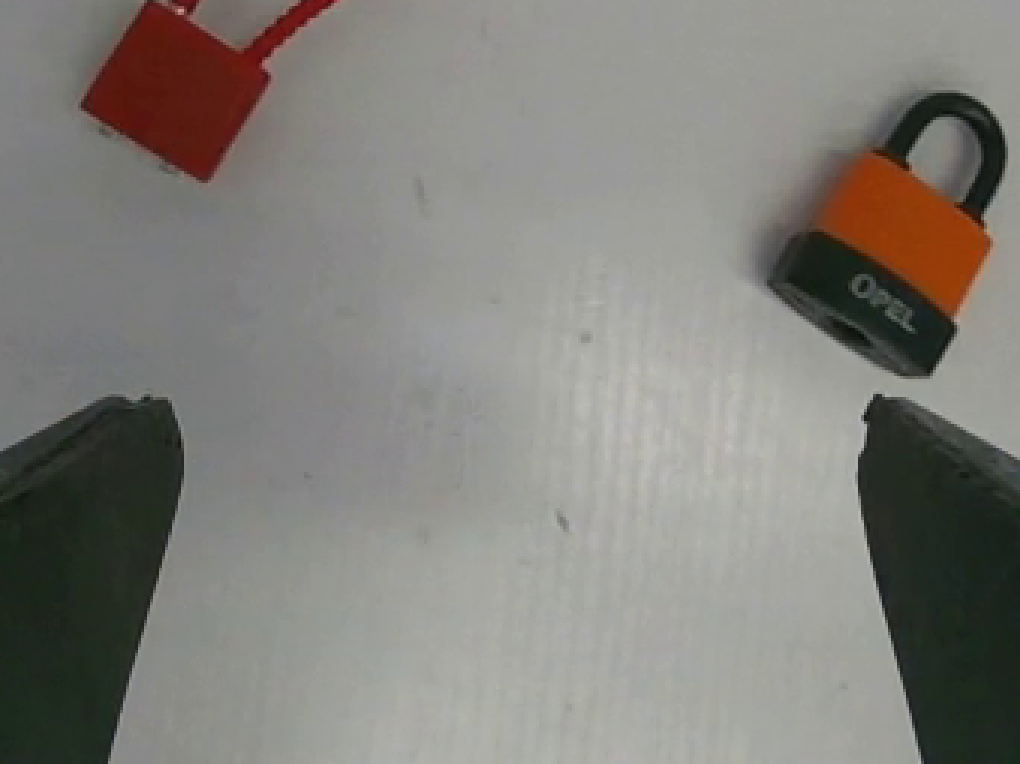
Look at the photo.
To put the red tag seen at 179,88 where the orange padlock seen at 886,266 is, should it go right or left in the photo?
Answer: Right
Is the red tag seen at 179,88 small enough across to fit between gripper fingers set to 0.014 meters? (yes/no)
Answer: No
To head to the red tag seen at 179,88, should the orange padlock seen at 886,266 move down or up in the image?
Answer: Up
